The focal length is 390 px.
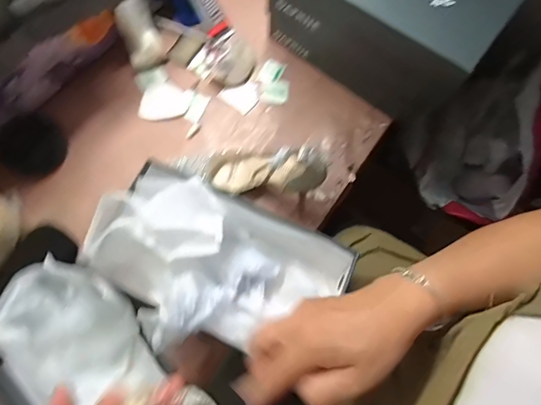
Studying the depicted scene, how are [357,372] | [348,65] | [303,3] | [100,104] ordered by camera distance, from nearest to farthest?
[357,372]
[303,3]
[348,65]
[100,104]

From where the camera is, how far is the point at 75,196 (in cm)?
58.7

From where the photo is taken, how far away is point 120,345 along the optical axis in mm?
500

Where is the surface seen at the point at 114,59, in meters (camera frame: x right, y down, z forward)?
(-0.275, -0.254, 0.663)

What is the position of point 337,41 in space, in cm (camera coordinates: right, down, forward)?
(9.6, -23.3, 55.0)

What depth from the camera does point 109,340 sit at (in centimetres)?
49.8

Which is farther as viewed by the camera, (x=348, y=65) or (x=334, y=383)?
(x=348, y=65)

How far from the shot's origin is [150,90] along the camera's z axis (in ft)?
2.102

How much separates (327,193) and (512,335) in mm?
350

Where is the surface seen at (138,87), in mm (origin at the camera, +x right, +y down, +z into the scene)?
(-224, -196, 644)

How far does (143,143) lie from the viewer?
619 mm

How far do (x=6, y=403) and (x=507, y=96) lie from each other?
0.976 meters

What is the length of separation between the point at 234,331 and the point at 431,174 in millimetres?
588

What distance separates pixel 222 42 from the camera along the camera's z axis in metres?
0.666

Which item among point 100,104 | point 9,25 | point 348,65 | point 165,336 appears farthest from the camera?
point 100,104

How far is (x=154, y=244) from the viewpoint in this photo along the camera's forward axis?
0.456 meters

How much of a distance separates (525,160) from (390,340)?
68.9cm

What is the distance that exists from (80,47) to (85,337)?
427 millimetres

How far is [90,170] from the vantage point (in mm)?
609

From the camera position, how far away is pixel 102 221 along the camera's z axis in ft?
1.498

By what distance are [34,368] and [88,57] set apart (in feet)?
1.486

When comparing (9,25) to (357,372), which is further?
(9,25)

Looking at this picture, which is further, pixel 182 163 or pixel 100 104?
pixel 100 104
